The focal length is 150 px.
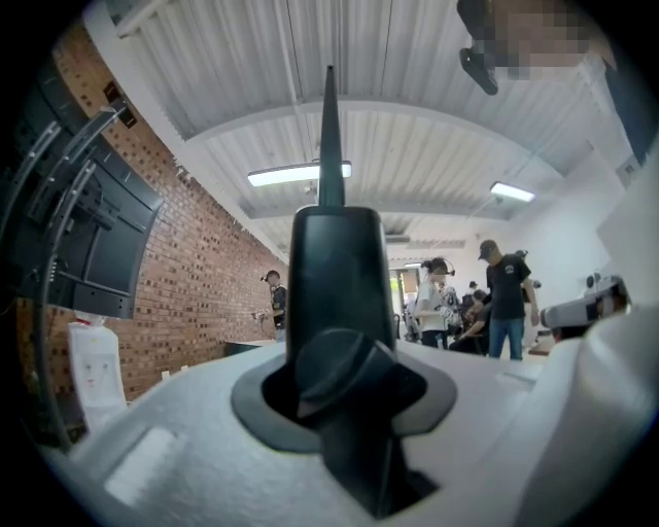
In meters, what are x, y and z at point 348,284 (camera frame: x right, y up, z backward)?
(0.009, -0.012, -0.083)

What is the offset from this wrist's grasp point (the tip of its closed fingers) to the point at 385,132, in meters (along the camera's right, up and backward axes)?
(0.534, 1.350, -1.129)

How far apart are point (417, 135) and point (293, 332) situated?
198.7 centimetres

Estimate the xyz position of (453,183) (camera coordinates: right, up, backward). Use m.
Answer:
(1.762, 1.128, -1.759)

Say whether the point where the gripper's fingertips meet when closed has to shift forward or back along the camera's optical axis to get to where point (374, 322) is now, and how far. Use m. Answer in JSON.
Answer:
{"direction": "back", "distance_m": 0.033}

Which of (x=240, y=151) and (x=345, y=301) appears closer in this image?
(x=345, y=301)

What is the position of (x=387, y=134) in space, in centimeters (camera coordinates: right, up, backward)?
(56.9, 129.0, -125.8)

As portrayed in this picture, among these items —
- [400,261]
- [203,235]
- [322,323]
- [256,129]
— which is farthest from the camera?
[400,261]

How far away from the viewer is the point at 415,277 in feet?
11.62

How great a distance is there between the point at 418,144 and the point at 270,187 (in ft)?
6.21

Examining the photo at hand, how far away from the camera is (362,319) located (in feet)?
0.25

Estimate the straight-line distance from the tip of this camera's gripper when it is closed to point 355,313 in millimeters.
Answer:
42

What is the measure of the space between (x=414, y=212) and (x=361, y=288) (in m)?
2.60

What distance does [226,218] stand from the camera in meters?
1.97

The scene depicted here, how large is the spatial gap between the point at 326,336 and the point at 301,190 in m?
2.23

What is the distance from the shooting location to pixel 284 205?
2.28m

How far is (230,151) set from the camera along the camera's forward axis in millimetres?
1332

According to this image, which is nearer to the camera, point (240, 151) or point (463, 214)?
point (240, 151)

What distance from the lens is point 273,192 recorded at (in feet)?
6.62

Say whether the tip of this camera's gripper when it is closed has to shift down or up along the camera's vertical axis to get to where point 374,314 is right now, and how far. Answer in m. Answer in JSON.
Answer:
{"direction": "up", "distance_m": 0.026}

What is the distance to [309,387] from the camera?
0.07 m

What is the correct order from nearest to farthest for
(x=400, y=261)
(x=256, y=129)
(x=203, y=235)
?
(x=256, y=129) → (x=203, y=235) → (x=400, y=261)

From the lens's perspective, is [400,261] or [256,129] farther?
[400,261]

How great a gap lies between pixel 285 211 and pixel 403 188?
176.9cm

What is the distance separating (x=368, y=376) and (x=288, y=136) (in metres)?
1.85

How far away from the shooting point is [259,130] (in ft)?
3.85

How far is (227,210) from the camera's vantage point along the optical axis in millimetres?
1966
